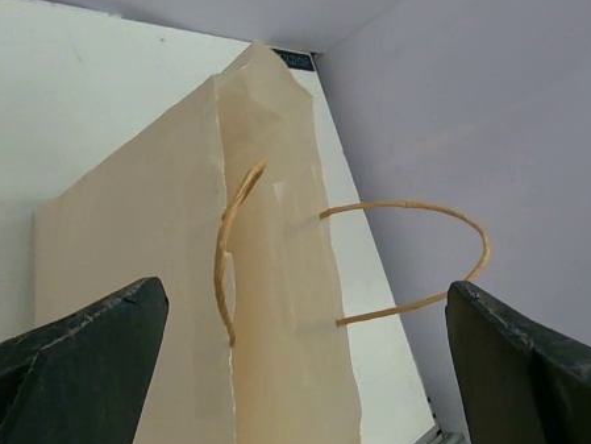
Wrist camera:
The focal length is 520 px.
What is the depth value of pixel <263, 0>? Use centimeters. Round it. Close to 76cm.
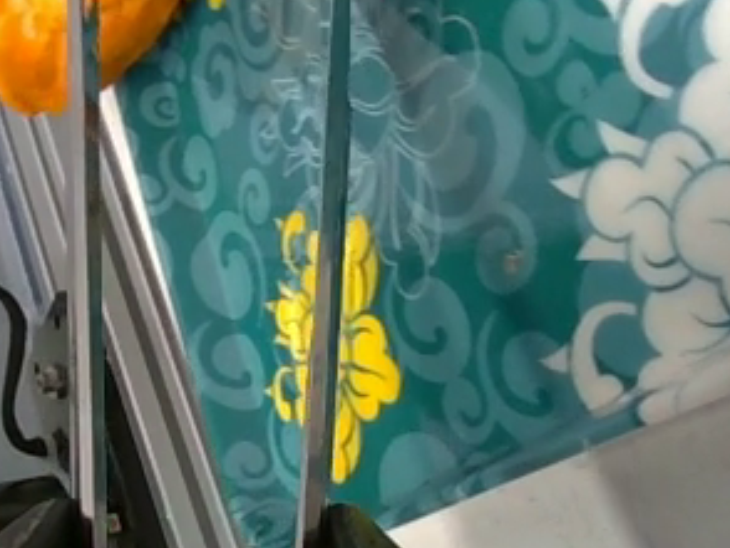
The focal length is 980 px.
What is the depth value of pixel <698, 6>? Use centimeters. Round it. Close to 15cm.
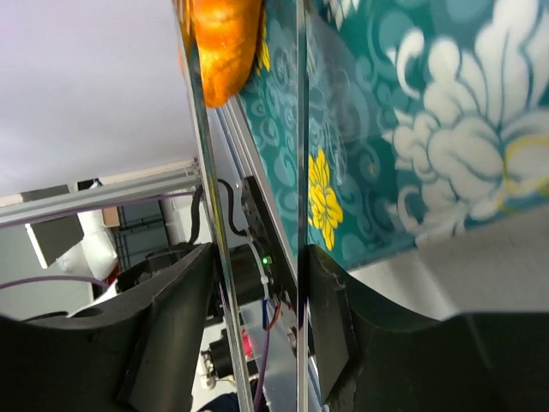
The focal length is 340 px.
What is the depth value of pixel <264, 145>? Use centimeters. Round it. Close to 26cm.
